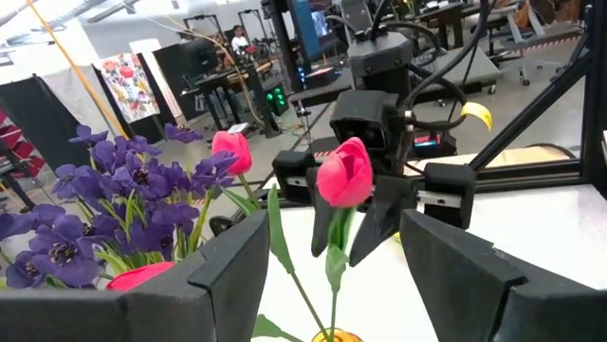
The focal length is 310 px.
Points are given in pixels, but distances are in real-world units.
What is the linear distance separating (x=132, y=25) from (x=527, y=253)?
629.3 cm

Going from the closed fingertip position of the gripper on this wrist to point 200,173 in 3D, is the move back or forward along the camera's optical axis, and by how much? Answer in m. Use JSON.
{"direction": "forward", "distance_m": 0.108}

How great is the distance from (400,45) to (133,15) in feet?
20.420

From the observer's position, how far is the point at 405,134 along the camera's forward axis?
28.3 centimetres

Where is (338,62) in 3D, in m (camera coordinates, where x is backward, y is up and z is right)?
(-1.419, 0.516, 0.148)

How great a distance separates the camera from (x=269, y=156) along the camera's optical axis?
3664mm

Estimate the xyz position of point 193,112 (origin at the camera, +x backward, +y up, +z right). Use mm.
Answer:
(-5724, 1147, -2110)

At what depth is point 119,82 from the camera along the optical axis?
5.390 meters

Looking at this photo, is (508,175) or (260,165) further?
(260,165)

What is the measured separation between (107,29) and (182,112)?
172.0 centimetres

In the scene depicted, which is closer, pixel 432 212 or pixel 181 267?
pixel 181 267

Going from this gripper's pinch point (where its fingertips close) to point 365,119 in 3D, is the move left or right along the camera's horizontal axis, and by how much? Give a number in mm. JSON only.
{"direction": "right", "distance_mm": 38}

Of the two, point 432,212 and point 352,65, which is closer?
point 432,212

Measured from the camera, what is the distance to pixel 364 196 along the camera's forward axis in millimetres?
181

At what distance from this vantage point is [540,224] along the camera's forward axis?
49.3 cm

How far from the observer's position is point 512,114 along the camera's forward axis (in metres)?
2.766

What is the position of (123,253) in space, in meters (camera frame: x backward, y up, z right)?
(-0.207, -0.054, -0.124)

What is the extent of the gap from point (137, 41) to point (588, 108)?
6.193 metres

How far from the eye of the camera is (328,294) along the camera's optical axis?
1.654 ft

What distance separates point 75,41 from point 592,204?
20.818ft

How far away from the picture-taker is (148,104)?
5.637 m

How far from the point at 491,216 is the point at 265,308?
1.407 feet

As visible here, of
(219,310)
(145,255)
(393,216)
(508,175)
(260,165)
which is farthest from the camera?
(260,165)

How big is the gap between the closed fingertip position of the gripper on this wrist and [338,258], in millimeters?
123

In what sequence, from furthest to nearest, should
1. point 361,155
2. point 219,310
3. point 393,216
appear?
point 393,216 > point 361,155 > point 219,310

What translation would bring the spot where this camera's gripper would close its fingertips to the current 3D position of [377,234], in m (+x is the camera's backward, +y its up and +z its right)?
(-0.143, -0.030, 0.048)

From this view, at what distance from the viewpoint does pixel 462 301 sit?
0.231 ft
